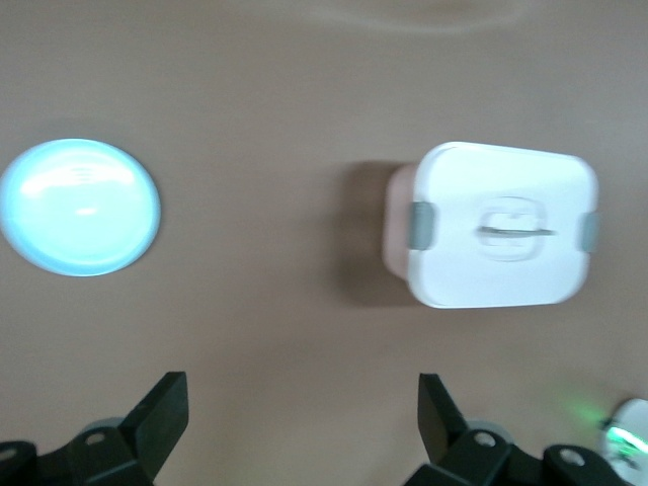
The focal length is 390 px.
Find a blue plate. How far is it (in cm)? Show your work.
Location: (79, 207)
Endpoints: (80, 139), (80, 275)
Size in the image = 275 - 139 = 136 px
Physical size ≈ 18.6 cm
Distance from the camera = focal length · physical size / size in the image = 390 · 18.6 / 136 = 53.3 cm
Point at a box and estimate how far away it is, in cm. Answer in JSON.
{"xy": [500, 223], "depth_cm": 57.9}
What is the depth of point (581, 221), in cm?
62.8
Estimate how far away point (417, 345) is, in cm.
74.2
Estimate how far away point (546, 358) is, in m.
0.853
